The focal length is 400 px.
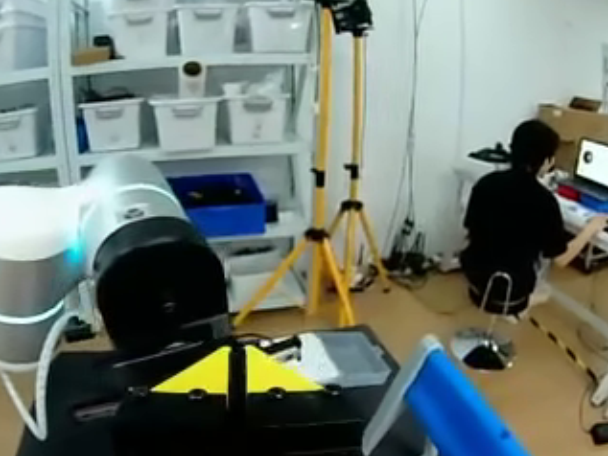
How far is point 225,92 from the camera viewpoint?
1.665 metres

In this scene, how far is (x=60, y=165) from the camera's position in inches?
62.19

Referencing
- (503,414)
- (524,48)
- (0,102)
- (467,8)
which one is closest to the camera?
(503,414)

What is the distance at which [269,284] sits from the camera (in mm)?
2000

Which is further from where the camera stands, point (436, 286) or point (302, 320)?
point (436, 286)

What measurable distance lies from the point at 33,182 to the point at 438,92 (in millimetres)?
2595

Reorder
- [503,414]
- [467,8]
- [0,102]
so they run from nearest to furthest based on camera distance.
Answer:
[503,414]
[0,102]
[467,8]

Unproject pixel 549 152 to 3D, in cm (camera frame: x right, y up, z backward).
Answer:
(106.3, 29.8, -148.1)

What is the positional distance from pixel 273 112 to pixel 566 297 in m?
1.976

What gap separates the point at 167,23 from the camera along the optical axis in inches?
63.07

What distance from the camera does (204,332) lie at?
0.668ft

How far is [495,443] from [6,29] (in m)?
2.056

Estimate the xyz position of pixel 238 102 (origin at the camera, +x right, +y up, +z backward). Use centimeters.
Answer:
(-27.6, 54.8, -169.2)

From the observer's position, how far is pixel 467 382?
348mm

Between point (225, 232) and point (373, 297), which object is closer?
point (225, 232)

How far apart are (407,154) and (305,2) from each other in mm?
1323

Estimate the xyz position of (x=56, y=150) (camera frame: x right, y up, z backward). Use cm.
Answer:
(-110.3, 34.5, -155.1)

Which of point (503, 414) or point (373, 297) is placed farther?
point (373, 297)

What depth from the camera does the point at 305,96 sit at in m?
2.171

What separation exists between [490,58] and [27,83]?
3092 mm

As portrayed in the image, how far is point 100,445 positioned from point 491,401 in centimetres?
167.4

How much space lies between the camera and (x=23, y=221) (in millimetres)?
269

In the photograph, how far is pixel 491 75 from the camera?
8.703ft
